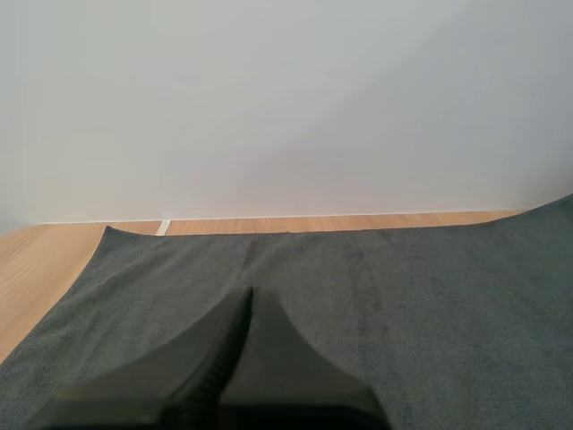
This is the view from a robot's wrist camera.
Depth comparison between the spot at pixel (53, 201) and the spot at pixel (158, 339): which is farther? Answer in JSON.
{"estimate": "spot at pixel (53, 201)"}
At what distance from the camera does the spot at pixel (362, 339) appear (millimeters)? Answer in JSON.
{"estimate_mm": 295}
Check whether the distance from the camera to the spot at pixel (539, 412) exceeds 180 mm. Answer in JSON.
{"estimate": true}
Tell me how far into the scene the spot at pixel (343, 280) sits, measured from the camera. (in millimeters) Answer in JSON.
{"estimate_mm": 365}
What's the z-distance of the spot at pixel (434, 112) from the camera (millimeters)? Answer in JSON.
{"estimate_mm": 441}
